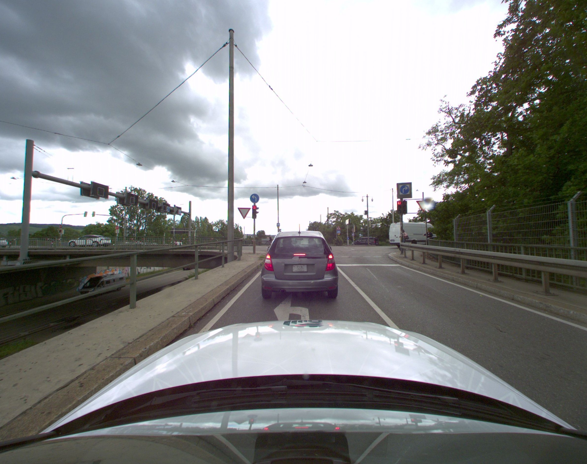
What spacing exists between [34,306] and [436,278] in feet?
137

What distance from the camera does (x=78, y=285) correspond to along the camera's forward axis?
3737 centimetres

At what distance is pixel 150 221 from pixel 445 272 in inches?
3536

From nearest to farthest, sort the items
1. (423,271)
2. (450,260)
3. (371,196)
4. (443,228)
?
(423,271) < (450,260) < (443,228) < (371,196)

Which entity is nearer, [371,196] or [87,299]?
[371,196]

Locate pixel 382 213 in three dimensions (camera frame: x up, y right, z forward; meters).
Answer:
(3.85, 18.99, 49.85)

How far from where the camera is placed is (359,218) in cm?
5729

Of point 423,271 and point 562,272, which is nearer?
point 562,272

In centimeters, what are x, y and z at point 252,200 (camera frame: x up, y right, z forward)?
(200, -263, 1558)

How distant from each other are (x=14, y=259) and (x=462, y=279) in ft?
91.7

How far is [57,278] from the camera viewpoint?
34.2 metres

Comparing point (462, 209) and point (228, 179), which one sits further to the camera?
point (462, 209)

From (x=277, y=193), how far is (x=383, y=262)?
120ft

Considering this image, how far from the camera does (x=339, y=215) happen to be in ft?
241

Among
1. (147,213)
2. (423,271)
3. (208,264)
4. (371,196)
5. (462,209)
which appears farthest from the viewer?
(147,213)

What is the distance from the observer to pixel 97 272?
41348 millimetres

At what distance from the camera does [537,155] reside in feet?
28.9

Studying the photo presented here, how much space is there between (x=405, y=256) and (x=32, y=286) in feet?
142

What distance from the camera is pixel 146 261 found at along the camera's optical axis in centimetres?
1863

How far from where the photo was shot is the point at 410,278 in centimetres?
759

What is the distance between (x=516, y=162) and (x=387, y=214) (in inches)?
1667

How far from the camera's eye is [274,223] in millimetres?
43783

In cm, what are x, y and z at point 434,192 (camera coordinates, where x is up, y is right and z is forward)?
(320, 1173, 1936)
